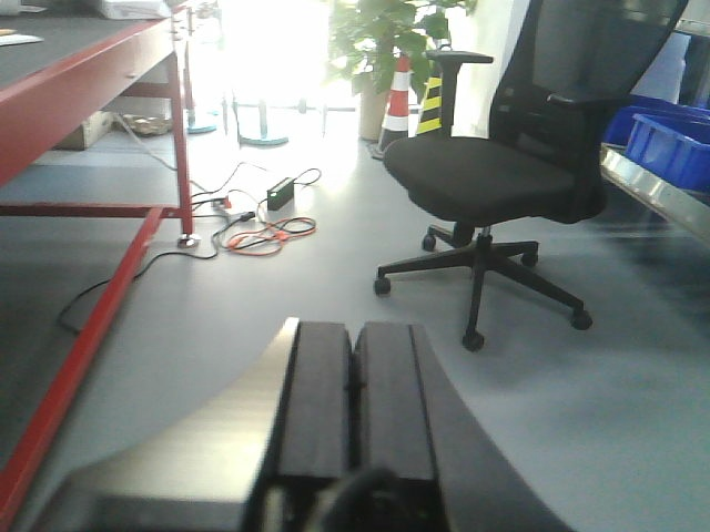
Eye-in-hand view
Distance (the point at <696, 453>, the point at <102, 261>) (m): 1.7
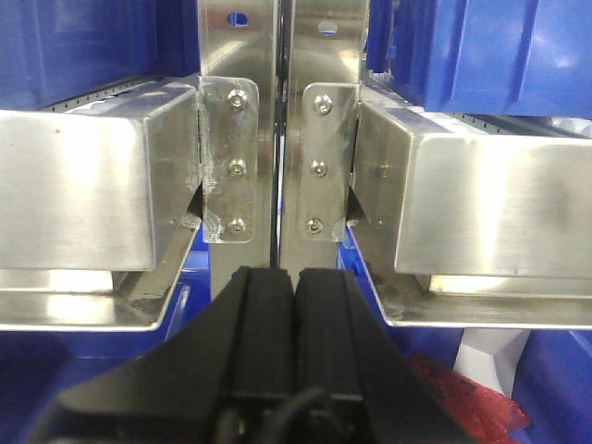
Distance (the point at <36, 235>, the point at <497, 363>) (m): 0.9
